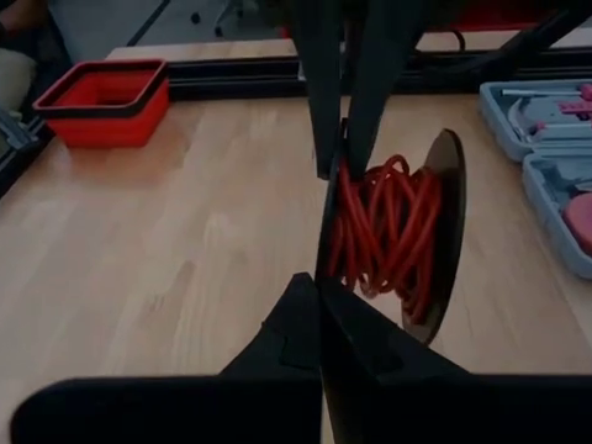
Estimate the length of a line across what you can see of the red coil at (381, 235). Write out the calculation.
Actual size ≈ 2.9 cm
Endpoints: (334, 230), (433, 242)
Apparent size = sqrt((433 - 334)^2 + (242 - 230)^2) = 100 px
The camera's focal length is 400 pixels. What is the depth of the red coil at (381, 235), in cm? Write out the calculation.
Distance = focal length * actual size / apparent size = 400 * 2.9 / 100 = 11.6 cm
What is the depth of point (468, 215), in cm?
32.2
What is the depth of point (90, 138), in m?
0.422
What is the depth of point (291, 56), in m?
0.518
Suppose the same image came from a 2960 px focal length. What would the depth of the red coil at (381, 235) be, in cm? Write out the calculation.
Distance = focal length * actual size / apparent size = 2960 * 2.9 / 100 = 85.8 cm
